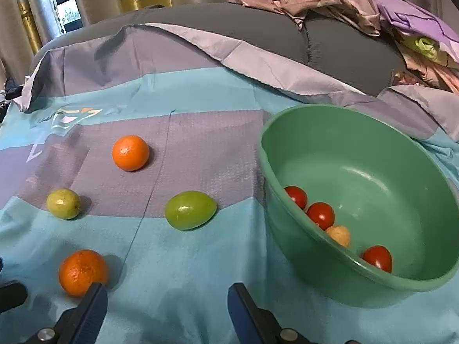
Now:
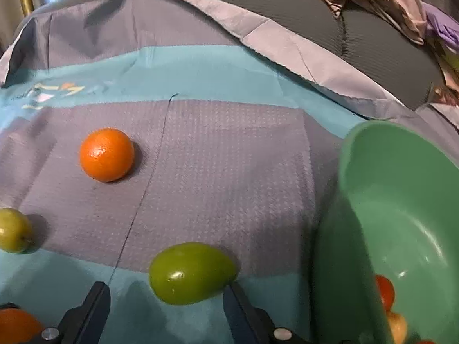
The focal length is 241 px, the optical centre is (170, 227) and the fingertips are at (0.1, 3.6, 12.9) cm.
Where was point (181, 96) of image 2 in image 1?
[178, 111]
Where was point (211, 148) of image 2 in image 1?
[200, 144]
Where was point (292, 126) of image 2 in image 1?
[255, 121]
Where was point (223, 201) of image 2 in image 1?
[210, 173]
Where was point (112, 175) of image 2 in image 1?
[136, 165]
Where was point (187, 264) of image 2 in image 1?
[189, 202]
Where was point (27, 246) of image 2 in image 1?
[78, 214]
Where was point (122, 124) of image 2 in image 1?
[139, 133]
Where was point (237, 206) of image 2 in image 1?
[219, 174]
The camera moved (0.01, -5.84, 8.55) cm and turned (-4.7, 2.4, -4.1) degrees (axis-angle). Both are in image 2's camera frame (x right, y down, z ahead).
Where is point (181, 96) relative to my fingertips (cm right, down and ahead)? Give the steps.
In image 1: (178, 111)
Lens distortion: significant, but it mostly cancels in the depth
Without the rotation = (178, 111) rotated by (4.7, -2.4, 4.1) degrees = (177, 86)
Shift in y = 86 - 96 = -10 px
Pixels from centre = 86 - 227 = -141 px
Depth = (focal length * move down - pixels from centre * move ahead) / shift = (241 * (-5.84) - (-141) * 8.55) / (-10) = (-1407.44 - (-1205.55)) / (-10) = -201.89 / (-10) = 20.2 cm
Right of the camera ~ 1.0 cm
Down from the camera ~ -12.2 cm
From the fingertips = (right, down, depth) - fingertips = (1.0, -12.2, 20.2) - (0.1, 3.6, 12.9) = (0.9, -15.8, 7.3) cm
Between the fingers? no
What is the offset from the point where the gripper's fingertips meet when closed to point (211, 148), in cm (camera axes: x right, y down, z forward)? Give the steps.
In image 1: (200, 144)
Lens distortion: too large to triangulate
Depth ~ 18.9 cm
Right of the camera ~ 3.3 cm
Down from the camera ~ -6.5 cm
From the fingertips = (right, down, depth) - fingertips = (3.3, -6.5, 18.9) - (0.1, 3.6, 12.9) = (3.2, -10.1, 6.0) cm
Between the fingers? no
